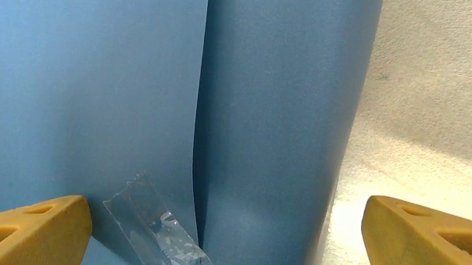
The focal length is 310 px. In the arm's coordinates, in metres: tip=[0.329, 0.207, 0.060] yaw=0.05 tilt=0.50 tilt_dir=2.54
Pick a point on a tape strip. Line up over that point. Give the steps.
Tape strip: at (176, 263)
Going straight down, the gripper lands at: (226, 210)
Offset right in the picture ≈ -0.014 m
Offset up in the picture ≈ -0.018 m
Picture right, in the arm's axes = (cos(yaw), sin(yaw)) = (cos(0.05), sin(0.05)) = (0.999, 0.050)
Picture up, in the arm's axes = (-sin(yaw), cos(yaw)) = (-0.050, 0.999)
Move = offset right × picture right + offset up × picture up = -0.014 × (0.999, 0.050) + (-0.018) × (-0.050, 0.999) = (-0.013, -0.019) m
Goal = tip + move = (0.329, 0.207) + (-0.013, -0.019) = (0.316, 0.188) m
Length of the move = √((-0.013)² + (-0.019)²) = 0.023 m
Lined up before the move (within 0.02 m)? 0.023 ≥ 0.02, so no
